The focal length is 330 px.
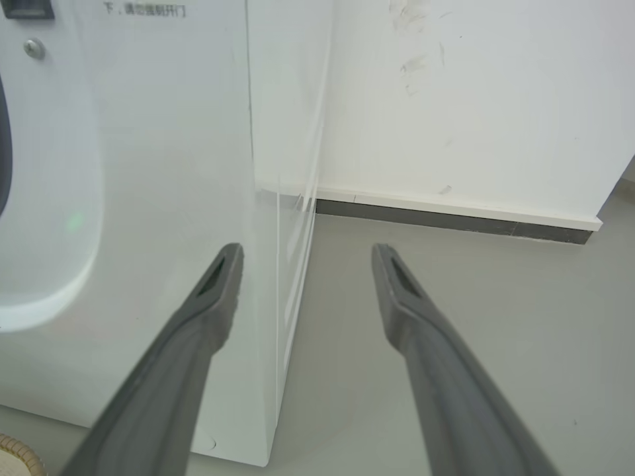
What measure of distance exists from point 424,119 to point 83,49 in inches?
26.88

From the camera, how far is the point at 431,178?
768 millimetres

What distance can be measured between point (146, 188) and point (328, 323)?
485mm

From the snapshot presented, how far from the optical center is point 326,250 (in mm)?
761

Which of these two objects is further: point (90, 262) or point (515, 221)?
point (515, 221)

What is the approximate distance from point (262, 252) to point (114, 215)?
0.272 ft

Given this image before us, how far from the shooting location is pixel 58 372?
0.961 feet

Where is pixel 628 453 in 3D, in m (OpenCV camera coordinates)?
(0.418, 0.290, 0.432)

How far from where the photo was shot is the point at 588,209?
2.511 ft

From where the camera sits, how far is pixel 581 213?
0.77 meters

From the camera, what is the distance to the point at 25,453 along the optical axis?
0.26 m

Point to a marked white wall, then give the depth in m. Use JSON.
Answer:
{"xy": [475, 99], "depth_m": 0.663}

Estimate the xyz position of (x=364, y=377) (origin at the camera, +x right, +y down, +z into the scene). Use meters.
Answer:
(0.072, 0.217, 0.514)

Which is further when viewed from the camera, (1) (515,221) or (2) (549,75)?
(1) (515,221)

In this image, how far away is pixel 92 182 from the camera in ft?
0.58

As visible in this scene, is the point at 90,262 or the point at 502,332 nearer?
the point at 90,262

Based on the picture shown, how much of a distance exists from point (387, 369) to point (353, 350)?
0.06 meters

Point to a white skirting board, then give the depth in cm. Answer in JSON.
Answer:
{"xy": [449, 209], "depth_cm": 79.3}

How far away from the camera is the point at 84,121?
6.21 inches
